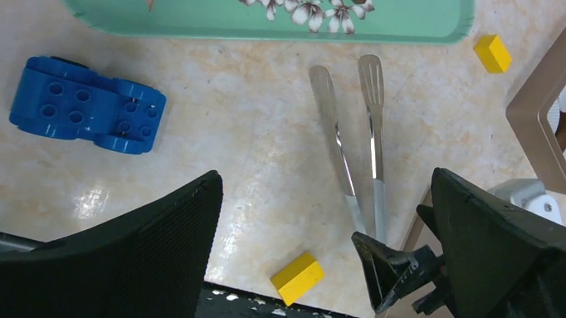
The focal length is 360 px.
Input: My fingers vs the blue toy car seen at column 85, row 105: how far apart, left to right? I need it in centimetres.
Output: Left 17.4 cm
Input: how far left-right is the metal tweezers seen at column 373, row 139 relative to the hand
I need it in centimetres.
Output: Right 5.6 cm
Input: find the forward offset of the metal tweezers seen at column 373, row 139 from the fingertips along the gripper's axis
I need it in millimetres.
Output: 189 mm
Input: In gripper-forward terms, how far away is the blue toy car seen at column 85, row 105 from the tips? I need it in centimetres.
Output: 9.8 cm
